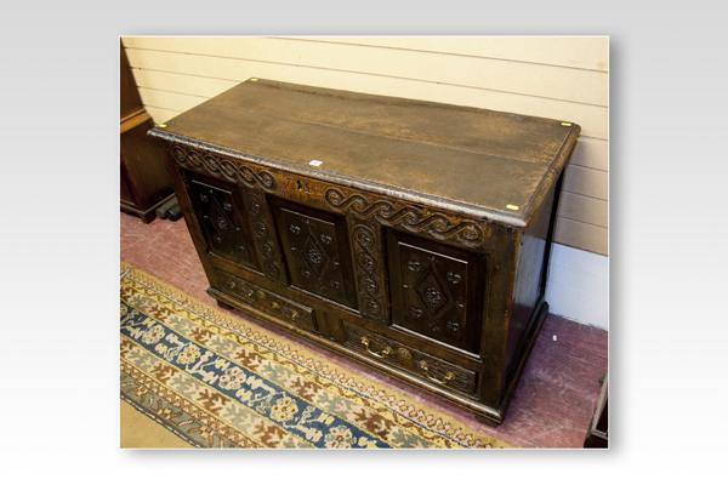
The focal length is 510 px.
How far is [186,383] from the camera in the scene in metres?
2.54

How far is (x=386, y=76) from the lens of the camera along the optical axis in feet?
7.85

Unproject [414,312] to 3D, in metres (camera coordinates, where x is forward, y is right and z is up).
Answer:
(2.06, 0.21, -0.28)

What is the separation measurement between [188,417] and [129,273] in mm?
1268

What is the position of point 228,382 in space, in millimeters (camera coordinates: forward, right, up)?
(2529, -675, -699)

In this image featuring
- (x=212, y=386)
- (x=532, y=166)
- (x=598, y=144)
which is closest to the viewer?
(x=532, y=166)

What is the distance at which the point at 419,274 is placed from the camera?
191cm

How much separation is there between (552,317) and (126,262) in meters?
2.68

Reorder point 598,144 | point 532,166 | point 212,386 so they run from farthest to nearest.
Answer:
1. point 212,386
2. point 598,144
3. point 532,166

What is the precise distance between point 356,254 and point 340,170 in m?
0.35

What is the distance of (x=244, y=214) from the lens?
226 cm

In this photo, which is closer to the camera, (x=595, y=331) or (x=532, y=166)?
(x=532, y=166)

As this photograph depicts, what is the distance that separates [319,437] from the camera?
2.26m

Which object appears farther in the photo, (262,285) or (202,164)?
(262,285)

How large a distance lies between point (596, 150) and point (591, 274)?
0.69 metres

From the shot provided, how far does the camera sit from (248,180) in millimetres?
2070

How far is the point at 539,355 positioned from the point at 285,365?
128 cm

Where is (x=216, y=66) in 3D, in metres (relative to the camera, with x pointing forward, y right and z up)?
(2.89, -0.84, 1.01)

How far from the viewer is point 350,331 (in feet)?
7.91

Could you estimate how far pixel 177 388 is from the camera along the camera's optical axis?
2.52 m

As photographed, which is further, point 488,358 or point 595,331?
point 595,331

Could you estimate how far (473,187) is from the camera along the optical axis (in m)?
1.68

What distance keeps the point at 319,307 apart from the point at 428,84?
1.15 m
